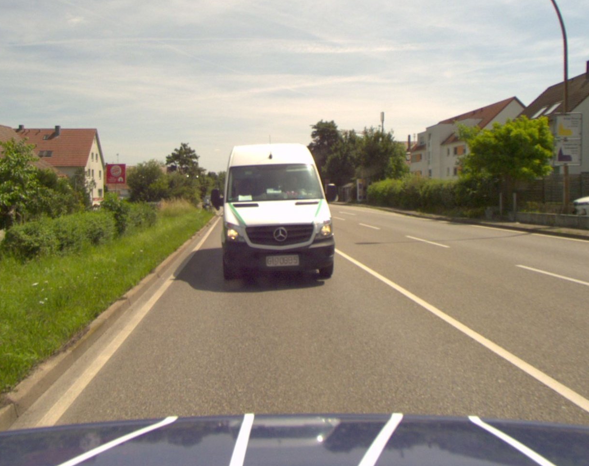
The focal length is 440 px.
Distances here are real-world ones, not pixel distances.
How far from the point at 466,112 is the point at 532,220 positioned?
5877 cm

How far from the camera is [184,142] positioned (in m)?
54.5

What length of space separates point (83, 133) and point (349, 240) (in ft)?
199

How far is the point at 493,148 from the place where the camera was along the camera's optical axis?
1990cm

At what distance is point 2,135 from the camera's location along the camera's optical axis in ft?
149

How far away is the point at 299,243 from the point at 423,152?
7098cm

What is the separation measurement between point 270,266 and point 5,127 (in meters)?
54.6

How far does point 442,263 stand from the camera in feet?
33.1

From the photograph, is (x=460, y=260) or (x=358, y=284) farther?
(x=460, y=260)

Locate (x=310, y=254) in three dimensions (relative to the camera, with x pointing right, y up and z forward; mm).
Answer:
(205, -345, 7424)

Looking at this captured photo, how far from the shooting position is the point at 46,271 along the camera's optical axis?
29.7 feet

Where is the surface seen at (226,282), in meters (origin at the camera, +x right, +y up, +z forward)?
(-1.26, -0.86, 7.78)

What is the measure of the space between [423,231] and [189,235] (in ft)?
28.8

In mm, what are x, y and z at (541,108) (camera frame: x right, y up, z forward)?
(23181, 11988, 43683)

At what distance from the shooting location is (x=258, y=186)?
9.51 m

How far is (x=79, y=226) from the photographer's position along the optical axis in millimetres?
13455

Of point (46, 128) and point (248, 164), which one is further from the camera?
point (46, 128)

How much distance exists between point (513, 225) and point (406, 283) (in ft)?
40.5

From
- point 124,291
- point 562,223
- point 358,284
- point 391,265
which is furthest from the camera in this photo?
point 562,223

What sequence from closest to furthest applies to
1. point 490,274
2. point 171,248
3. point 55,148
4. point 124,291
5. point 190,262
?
point 124,291
point 490,274
point 190,262
point 171,248
point 55,148

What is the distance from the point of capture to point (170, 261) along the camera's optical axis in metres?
9.90

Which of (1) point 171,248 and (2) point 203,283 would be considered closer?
(2) point 203,283

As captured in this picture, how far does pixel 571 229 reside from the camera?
51.2ft
